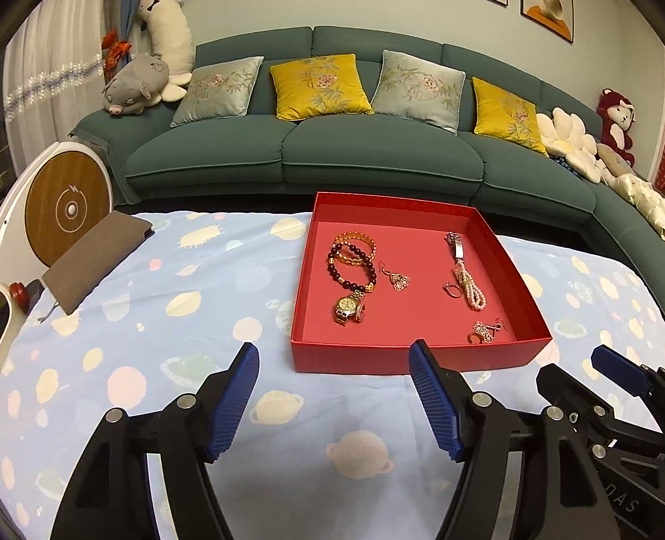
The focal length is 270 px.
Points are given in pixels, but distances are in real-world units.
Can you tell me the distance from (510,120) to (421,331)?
1.299m

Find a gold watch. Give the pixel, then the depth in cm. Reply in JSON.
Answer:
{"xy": [347, 308], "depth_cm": 25.7}

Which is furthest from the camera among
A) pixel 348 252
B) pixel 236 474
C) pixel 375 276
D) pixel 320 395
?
pixel 348 252

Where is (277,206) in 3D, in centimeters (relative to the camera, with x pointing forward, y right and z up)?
(114.5, -24.0, 27.7)

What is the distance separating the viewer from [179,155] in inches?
32.35

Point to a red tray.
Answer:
(404, 361)

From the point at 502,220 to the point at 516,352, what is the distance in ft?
3.527

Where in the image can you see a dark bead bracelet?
(351, 269)

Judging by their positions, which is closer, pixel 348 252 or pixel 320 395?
pixel 320 395

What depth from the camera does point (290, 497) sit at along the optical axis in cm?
14.1

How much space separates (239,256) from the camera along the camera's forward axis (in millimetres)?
331

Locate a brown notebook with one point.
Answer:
(95, 256)

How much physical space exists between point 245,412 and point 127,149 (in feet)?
3.973

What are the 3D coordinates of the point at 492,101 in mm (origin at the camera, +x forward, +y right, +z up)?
(977, 784, 843)

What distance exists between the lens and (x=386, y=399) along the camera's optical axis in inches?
8.02

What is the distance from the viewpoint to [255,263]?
32.2 centimetres

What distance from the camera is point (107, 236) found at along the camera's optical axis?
33.7 centimetres

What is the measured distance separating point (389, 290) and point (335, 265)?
0.072 m

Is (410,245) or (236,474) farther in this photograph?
(410,245)

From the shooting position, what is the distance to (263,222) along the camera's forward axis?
0.386 m

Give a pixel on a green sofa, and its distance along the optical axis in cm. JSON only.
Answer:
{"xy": [377, 160], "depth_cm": 80.8}

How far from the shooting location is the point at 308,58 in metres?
1.108

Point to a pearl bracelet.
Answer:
(471, 289)
